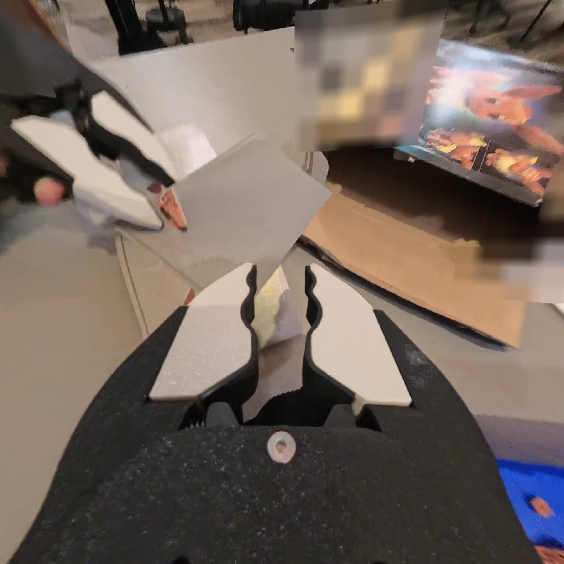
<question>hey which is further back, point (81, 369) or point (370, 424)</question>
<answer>point (81, 369)</answer>
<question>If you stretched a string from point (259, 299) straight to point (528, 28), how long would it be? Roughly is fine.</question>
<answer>around 410 cm</answer>
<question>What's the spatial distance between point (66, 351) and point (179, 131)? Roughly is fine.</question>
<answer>around 31 cm</answer>
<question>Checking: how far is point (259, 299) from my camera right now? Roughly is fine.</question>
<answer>around 23 cm</answer>
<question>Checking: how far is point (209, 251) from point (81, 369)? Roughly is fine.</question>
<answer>around 15 cm</answer>
